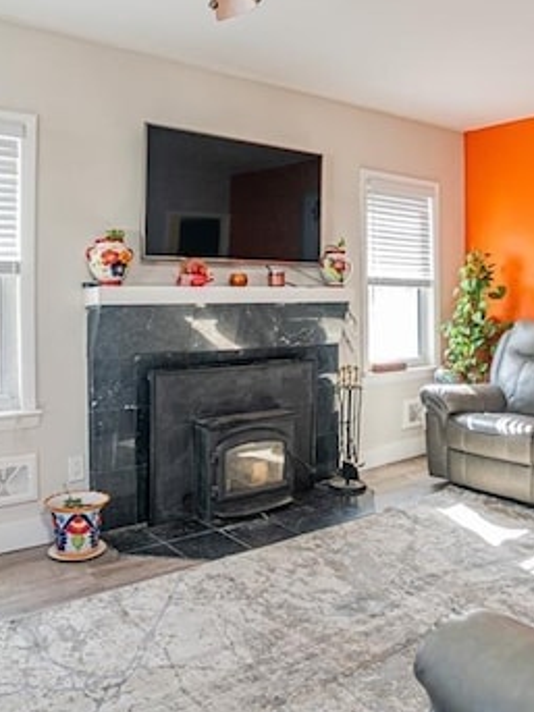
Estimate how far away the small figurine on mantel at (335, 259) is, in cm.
451.2
